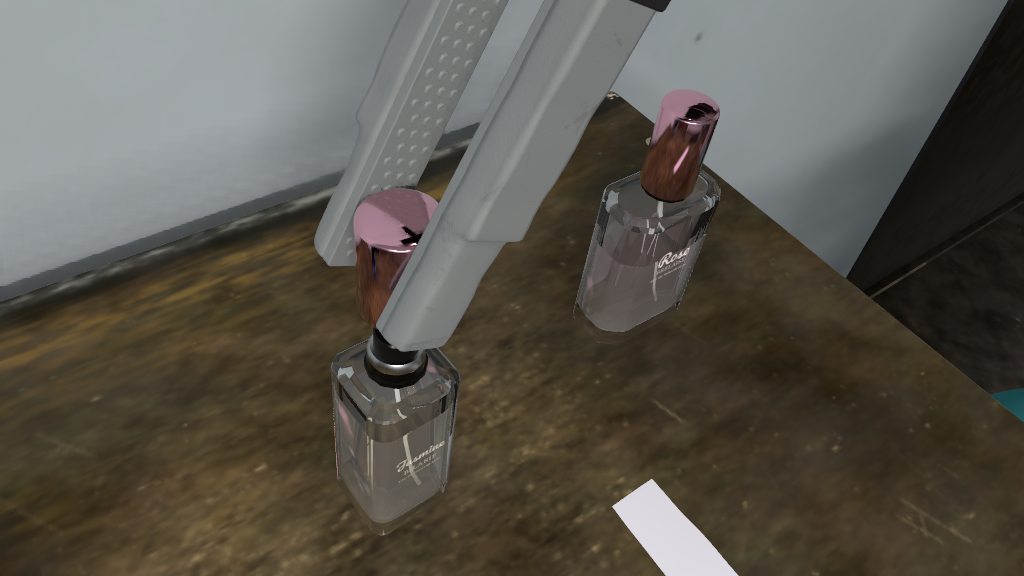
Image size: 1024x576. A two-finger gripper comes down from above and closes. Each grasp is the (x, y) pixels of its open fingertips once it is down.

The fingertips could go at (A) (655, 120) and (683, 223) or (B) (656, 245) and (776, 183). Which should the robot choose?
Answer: A

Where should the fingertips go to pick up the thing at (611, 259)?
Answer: [[617, 128], [729, 216]]

